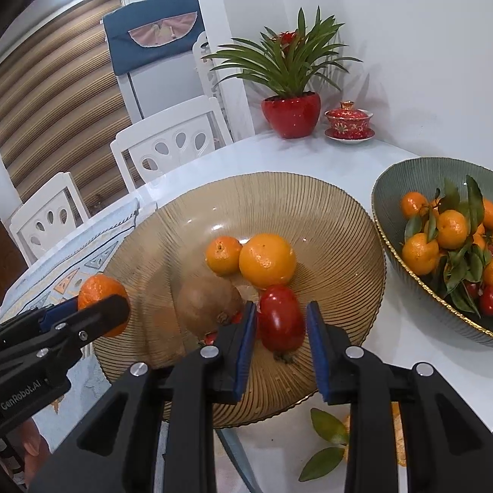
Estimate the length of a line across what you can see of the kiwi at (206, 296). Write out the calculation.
Real size ≈ 4.9 cm
Opposite edges: (205, 275), (210, 332)
Size in the image = √((210 − 205)² + (332 − 275)²) = 57 px
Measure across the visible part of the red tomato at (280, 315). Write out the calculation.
Real size ≈ 5.7 cm
Opposite edges: (275, 285), (286, 352)
Size in the image = √((286 − 275)² + (352 − 285)²) = 68 px
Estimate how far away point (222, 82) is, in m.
0.648
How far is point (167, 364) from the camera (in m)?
0.176
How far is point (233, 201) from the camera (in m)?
0.287
